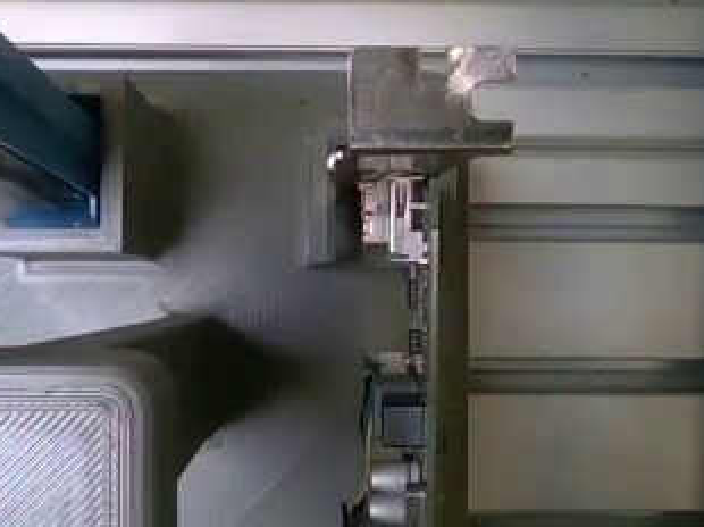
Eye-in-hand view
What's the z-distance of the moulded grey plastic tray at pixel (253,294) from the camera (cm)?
Looks like 22.4 cm.
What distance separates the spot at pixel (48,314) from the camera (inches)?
About 8.7 in from the camera.
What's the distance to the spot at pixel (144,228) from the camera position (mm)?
Approximately 199 mm.
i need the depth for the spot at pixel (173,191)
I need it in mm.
Estimated at 223 mm.
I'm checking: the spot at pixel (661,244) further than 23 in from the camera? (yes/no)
No.
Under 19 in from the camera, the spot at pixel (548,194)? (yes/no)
Yes.
